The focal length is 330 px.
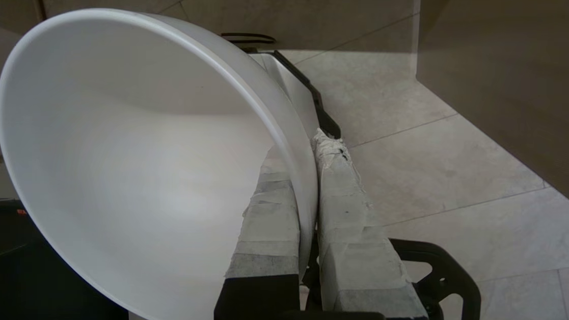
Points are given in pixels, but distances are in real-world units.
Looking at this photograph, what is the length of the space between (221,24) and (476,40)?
812 mm

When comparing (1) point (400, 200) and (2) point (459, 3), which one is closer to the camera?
(2) point (459, 3)

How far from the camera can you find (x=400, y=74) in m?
1.057

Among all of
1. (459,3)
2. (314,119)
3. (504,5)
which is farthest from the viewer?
(314,119)

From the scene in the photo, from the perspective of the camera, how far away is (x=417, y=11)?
981 millimetres

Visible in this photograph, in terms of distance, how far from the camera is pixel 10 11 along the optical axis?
1.097 metres

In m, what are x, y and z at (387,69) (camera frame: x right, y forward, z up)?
(0.328, 1.058, 0.285)

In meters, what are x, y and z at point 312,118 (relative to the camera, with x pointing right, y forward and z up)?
(0.077, 0.923, 0.115)

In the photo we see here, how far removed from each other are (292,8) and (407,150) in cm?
60.5

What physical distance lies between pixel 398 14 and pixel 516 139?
0.733 meters

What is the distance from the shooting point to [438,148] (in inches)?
44.26

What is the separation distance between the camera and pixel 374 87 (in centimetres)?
108.6

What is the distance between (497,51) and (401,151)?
2.398 ft

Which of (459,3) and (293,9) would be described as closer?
(459,3)

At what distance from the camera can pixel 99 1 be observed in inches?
44.60

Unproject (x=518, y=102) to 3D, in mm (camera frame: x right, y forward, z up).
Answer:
(272, 388, 67)

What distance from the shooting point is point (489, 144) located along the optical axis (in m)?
1.084

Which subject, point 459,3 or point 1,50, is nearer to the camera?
point 459,3

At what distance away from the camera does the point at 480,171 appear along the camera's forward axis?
112.7 centimetres

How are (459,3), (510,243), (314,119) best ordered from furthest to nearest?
(510,243), (314,119), (459,3)

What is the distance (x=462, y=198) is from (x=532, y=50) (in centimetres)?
93.1

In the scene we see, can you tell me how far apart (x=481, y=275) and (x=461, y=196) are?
355 millimetres

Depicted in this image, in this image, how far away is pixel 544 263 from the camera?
1.213 meters
